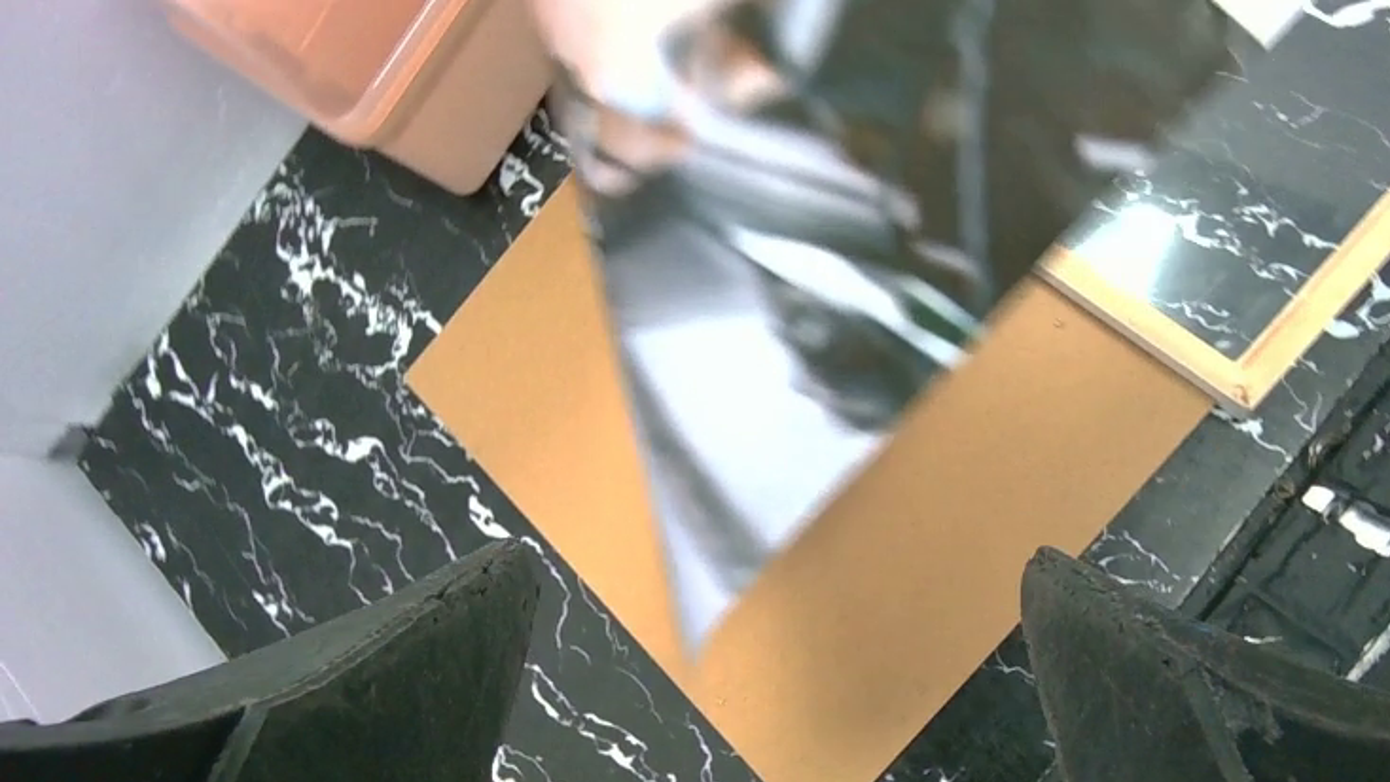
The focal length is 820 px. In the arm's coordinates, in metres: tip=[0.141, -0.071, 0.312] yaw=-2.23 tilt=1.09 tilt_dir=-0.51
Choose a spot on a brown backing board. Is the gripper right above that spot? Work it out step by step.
Brown backing board: pixel (947, 625)
Where the gripper would land: (941, 602)
Error right in the picture ≈ 0.003 m
Error up in the picture ≈ -0.012 m
Picture right, in the arm's axes = (cos(yaw), sin(yaw)) = (cos(-2.23), sin(-2.23)) = (-0.612, -0.790)
Picture up, in the arm's axes = (-sin(yaw), cos(yaw)) = (0.790, -0.612)
Move = error right · picture right + error up · picture up = 0.003 · (-0.612, -0.790) + (-0.012) · (0.790, -0.612) = (-0.011, 0.005) m
Goal = tip + move = (0.141, -0.071) + (-0.011, 0.005) = (0.130, -0.066) m
Distance to move = √((-0.011)² + 0.005²) = 0.012 m
Lined up (within 0.02 m)? 0.012 < 0.02, so yes
